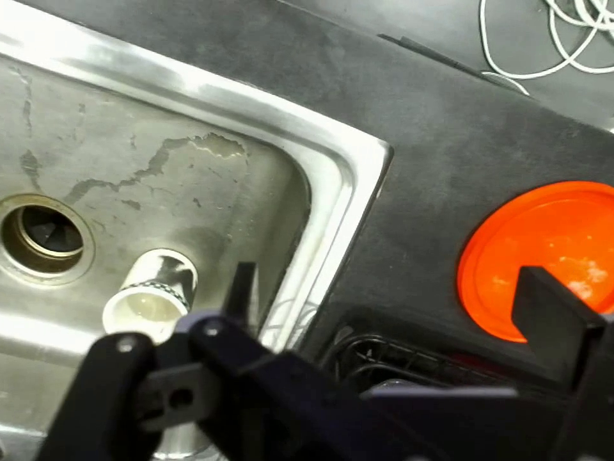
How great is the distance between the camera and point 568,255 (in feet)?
1.311

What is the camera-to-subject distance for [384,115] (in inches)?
13.16

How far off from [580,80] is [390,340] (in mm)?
1139

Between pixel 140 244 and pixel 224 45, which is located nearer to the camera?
pixel 224 45

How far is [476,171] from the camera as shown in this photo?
360 millimetres

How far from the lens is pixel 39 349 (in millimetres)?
554

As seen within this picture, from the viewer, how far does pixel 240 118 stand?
32.6 centimetres

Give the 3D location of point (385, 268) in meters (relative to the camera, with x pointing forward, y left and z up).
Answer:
(0.397, -0.067, -0.032)

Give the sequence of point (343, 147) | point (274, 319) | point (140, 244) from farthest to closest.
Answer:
point (140, 244) → point (274, 319) → point (343, 147)

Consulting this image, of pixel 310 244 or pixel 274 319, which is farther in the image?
pixel 274 319

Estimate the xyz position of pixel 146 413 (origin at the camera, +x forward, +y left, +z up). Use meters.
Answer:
(0.105, 0.036, -0.041)

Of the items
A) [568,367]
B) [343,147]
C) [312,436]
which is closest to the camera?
[312,436]

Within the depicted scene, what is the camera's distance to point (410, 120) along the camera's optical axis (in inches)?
13.27

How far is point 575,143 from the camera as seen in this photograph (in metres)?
0.354

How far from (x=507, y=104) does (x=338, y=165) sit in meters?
0.127

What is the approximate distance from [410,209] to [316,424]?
0.308 meters

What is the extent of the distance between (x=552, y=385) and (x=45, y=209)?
57.5 cm

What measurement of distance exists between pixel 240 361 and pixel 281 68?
0.837 feet

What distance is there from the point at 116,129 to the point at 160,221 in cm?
10.7

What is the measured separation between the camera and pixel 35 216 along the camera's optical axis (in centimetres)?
54.3

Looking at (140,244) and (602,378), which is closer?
(602,378)

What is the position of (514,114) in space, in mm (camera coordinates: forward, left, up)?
(341, -150, 84)

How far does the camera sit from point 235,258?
530mm
